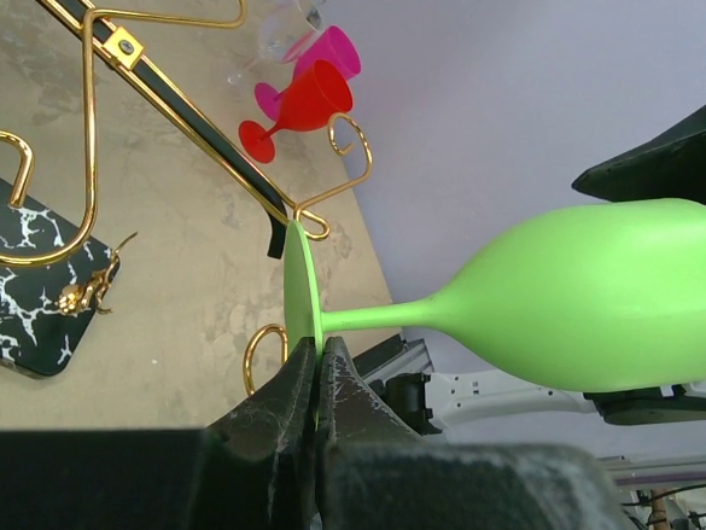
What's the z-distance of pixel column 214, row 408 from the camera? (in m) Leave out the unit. 0.533
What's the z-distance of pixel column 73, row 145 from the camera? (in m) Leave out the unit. 0.495
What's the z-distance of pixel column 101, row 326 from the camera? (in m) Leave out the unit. 0.459
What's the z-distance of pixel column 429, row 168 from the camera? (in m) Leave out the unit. 0.901
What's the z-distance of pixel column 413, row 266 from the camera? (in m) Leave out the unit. 0.943
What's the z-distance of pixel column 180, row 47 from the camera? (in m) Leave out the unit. 0.676
